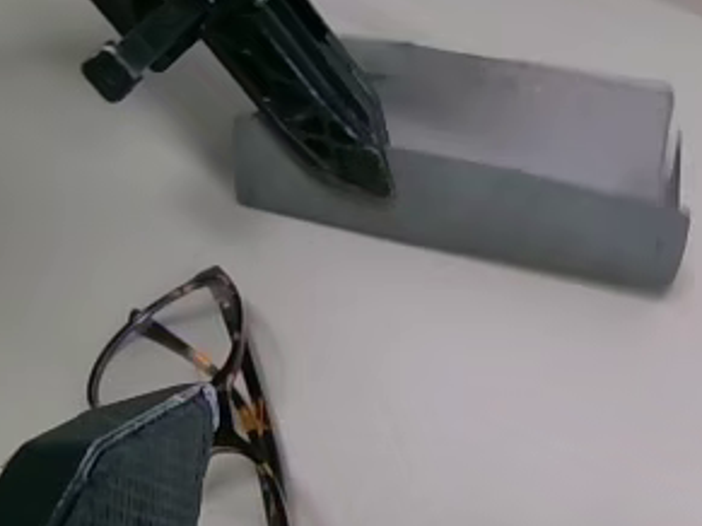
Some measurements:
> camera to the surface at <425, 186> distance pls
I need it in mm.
Approximately 325 millimeters.
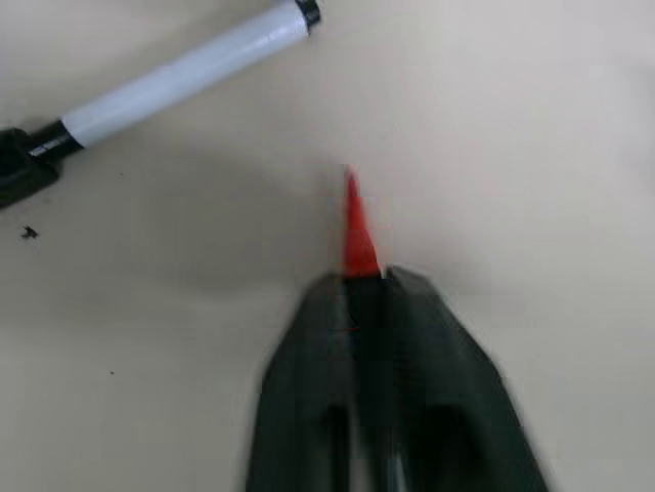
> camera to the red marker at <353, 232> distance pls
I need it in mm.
Approximately 108 millimeters.
